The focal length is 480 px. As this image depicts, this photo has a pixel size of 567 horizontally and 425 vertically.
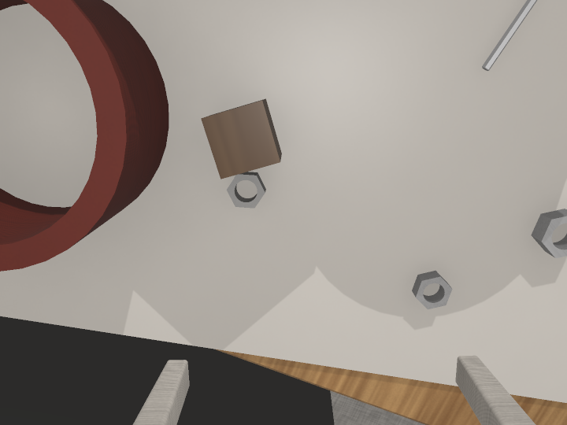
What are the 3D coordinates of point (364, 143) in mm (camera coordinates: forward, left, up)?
(182, -31, 26)

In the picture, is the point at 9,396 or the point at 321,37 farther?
the point at 9,396

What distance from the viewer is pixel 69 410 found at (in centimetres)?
58.1

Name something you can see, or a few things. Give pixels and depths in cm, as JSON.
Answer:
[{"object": "hex key", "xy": [509, 34], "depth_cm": 16.9}, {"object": "nut", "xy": [436, 297], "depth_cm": 19.4}, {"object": "cube", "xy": [242, 138], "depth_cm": 16.1}]

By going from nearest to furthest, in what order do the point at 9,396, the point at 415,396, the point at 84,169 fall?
the point at 84,169, the point at 415,396, the point at 9,396

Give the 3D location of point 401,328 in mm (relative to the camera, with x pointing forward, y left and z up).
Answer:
(202, -50, -49)

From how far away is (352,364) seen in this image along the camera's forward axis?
207 millimetres

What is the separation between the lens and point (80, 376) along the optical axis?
64.0 centimetres

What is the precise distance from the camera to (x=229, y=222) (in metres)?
0.191

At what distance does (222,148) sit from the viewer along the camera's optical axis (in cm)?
16.2

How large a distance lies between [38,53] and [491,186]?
179mm

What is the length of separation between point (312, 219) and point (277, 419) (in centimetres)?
60.3

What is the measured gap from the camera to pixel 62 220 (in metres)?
0.142

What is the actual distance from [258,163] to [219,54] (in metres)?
0.045

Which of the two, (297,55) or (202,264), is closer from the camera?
(297,55)

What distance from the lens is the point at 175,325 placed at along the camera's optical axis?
20.4cm

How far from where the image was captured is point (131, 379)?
671 millimetres

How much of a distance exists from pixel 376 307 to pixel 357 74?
95mm
